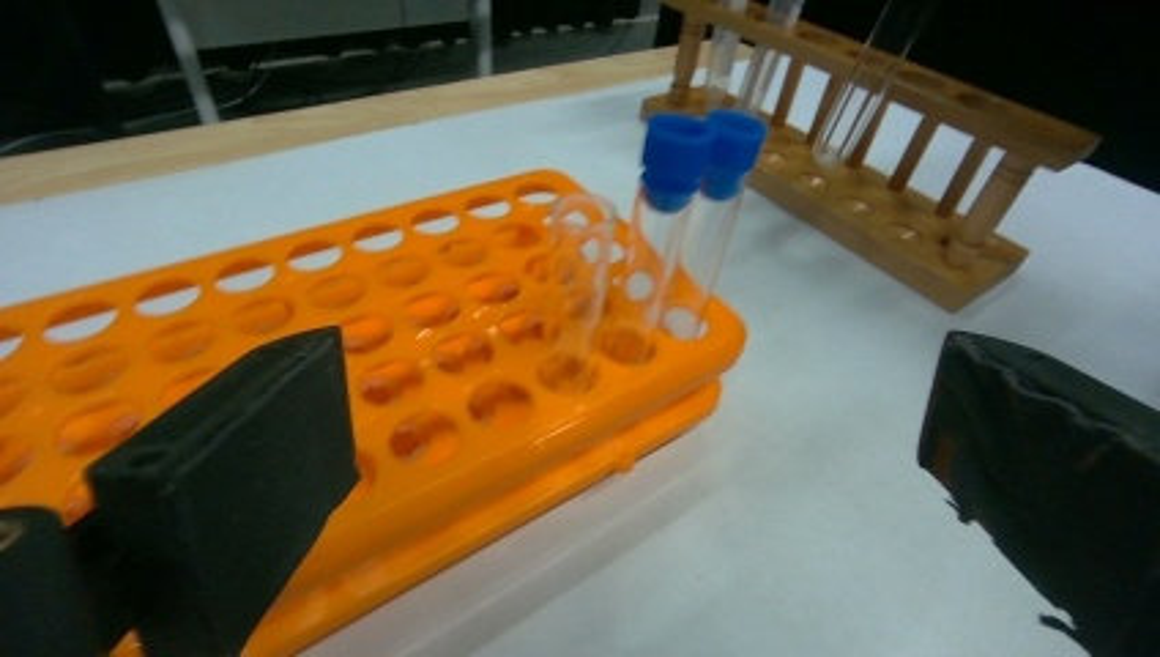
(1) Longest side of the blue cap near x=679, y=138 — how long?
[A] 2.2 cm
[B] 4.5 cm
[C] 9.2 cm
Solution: A
